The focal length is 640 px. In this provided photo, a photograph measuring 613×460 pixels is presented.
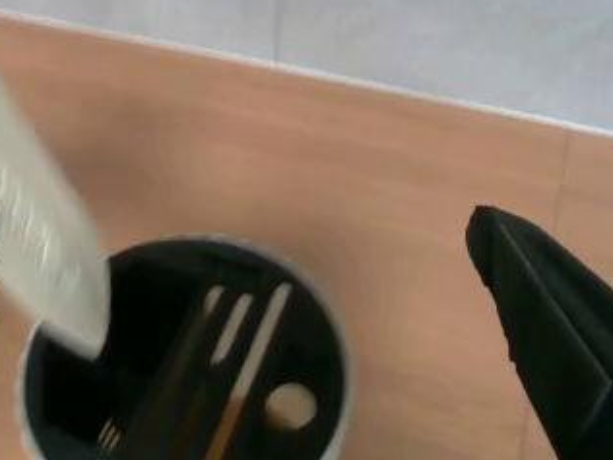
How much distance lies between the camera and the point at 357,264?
601mm

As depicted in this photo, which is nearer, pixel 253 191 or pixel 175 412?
pixel 175 412

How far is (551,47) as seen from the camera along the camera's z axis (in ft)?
2.121

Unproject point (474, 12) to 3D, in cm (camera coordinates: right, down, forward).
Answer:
(15.5, -20.7, 64.3)

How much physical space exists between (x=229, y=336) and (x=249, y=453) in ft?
0.187

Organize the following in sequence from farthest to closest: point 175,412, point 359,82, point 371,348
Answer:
point 359,82 > point 371,348 > point 175,412

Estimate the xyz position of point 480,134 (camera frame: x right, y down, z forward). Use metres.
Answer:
(0.175, -0.098, 0.702)

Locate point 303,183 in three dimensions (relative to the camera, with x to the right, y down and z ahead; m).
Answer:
(-0.006, -0.048, 0.675)

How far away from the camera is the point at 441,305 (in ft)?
1.886

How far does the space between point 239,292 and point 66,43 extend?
0.618m

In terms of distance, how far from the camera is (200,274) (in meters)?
0.322

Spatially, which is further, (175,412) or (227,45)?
(227,45)

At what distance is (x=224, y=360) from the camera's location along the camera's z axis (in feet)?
0.965

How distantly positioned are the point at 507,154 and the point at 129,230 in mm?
387

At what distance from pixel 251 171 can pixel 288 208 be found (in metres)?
0.068

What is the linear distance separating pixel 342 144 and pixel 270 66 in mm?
137

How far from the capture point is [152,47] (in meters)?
0.786

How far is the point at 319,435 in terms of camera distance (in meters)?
0.274

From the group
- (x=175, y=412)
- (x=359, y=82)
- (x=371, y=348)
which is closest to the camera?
(x=175, y=412)

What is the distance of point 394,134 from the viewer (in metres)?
0.711

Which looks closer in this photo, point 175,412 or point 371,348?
point 175,412

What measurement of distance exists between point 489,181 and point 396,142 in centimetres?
10.3

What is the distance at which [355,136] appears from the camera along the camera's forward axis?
0.710 m
